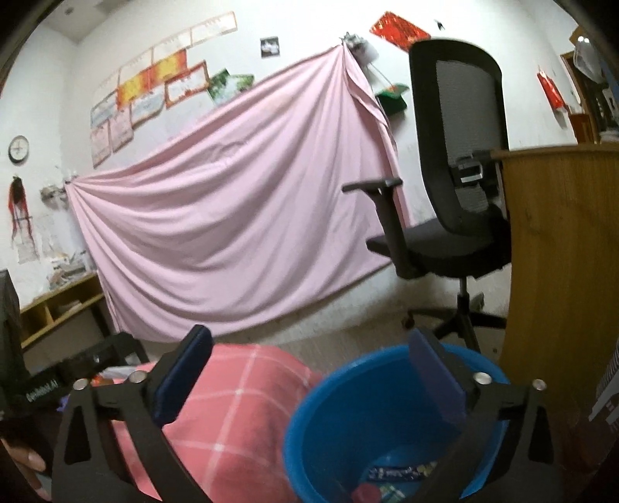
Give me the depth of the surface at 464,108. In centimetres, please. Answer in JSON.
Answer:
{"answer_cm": 37.3}
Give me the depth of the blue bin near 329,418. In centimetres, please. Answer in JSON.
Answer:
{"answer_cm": 27.7}
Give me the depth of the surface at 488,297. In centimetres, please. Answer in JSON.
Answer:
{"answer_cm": 96.5}
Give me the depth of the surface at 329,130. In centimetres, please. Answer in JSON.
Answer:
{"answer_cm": 95.5}
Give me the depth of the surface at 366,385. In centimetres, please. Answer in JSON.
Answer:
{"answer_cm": 30.8}
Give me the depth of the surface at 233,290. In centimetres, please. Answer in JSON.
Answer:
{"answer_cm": 107.7}
